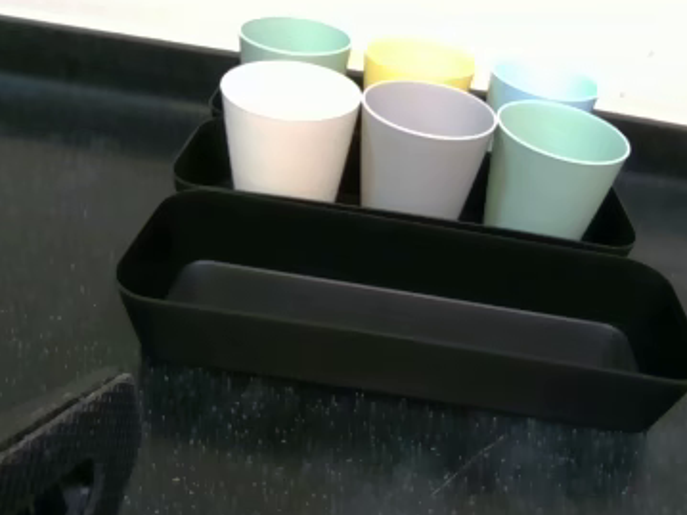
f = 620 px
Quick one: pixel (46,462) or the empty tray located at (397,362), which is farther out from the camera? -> the empty tray located at (397,362)
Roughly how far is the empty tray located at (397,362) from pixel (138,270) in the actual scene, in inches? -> 5.0 inches
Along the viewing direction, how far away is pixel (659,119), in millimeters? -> 469 millimeters
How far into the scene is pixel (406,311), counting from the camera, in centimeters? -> 33.6 centimeters
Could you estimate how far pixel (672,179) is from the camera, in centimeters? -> 48.2 centimeters
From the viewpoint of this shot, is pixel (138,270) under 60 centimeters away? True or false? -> true
